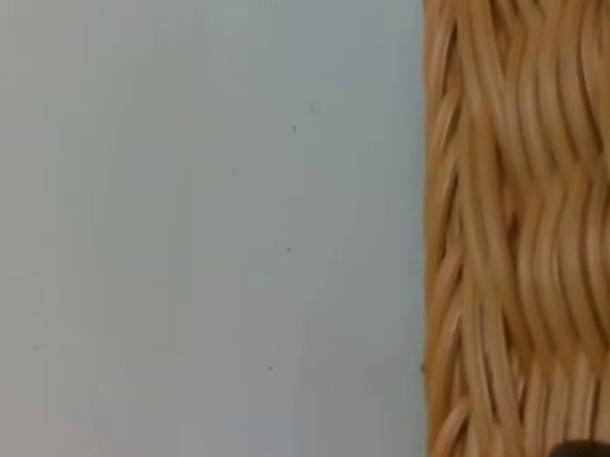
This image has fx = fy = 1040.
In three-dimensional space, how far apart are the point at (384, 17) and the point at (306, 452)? 0.15m
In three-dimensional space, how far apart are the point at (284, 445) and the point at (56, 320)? 0.08m
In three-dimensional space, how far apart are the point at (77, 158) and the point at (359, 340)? 0.11m
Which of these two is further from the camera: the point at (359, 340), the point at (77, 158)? the point at (359, 340)
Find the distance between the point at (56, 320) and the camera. 0.27m
